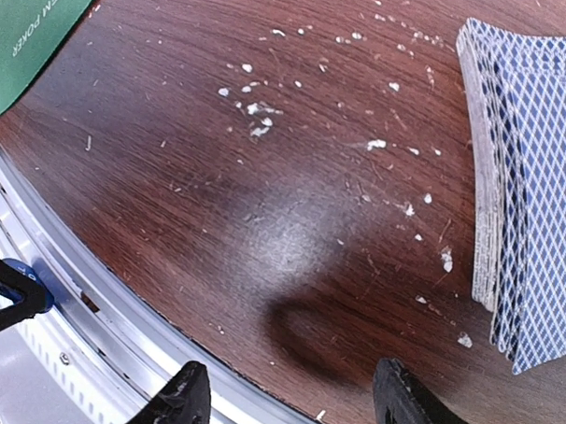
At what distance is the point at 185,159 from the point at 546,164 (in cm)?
12.7

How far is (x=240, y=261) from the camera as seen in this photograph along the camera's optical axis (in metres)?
0.123

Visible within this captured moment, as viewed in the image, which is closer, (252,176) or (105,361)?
(252,176)

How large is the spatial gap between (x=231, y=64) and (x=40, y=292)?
180 mm

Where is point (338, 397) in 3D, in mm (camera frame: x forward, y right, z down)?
(116, 23, 77)

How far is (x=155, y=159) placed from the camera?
0.432ft

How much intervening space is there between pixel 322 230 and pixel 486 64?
7.6 cm

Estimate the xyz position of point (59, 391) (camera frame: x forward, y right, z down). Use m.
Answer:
(0.190, -0.187, 0.150)

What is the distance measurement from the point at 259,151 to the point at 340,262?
0.050 m

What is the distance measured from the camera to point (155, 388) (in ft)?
0.485

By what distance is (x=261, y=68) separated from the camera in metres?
0.112

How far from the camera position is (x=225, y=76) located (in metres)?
0.117

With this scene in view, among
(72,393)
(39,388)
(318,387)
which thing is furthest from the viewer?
(39,388)

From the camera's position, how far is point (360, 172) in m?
0.105

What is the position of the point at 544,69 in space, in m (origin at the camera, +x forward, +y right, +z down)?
(0.061, 0.073, -0.040)

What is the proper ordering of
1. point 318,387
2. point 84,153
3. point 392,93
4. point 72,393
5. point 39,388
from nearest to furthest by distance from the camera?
point 392,93 → point 318,387 → point 84,153 → point 72,393 → point 39,388

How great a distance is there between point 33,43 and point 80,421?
299 mm

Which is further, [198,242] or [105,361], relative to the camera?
[105,361]

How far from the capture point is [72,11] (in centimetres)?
14.4

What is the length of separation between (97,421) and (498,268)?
0.869 ft

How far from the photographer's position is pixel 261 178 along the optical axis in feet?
0.382

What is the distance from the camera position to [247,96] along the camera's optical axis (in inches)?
4.52

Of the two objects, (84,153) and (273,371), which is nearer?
(273,371)
